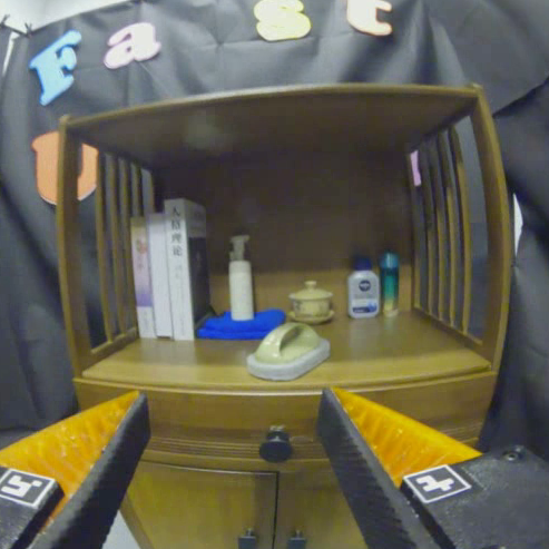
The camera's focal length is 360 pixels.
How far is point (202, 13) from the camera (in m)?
1.089
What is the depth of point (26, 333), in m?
1.077
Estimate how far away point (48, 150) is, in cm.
106.3
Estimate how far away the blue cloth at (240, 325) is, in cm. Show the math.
Real span ≈ 14.8 cm
Edge pixels: (199, 328), (281, 323)
Apparent span = sqrt((281 - 199)^2 + (328 - 323)^2) = 82 px
Distance = focal length * real span / apparent span = 360 * 14.8 / 82 = 65.0 cm
